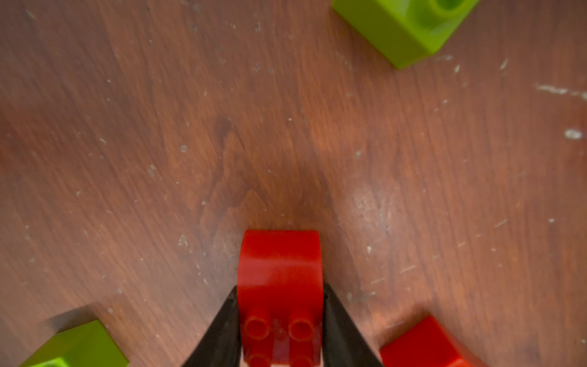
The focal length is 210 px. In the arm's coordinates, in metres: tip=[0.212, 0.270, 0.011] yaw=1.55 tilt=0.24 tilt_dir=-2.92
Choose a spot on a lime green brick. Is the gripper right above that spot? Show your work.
Lime green brick: at (408, 28)
Going straight down, the gripper lands at: (284, 297)
Offset right in the image ≈ 0.033 m
Offset up in the image ≈ 0.096 m
Image right, in the arm's axes = (cos(yaw), sin(yaw)) = (cos(1.55), sin(1.55)) = (0.021, 1.000)
Image up, in the arm's axes = (-sin(yaw), cos(yaw)) = (-1.000, 0.021)
Move = offset right × image right + offset up × image up = 0.033 × (0.021, 1.000) + 0.096 × (-1.000, 0.021) = (-0.095, 0.035) m
New position = tip + move = (0.212, 0.270) + (-0.095, 0.035) = (0.117, 0.305) m
Length of the move = √((-0.095)² + 0.035²) = 0.101 m
Lined up (within 0.02 m)? 0.101 ≥ 0.02, so no
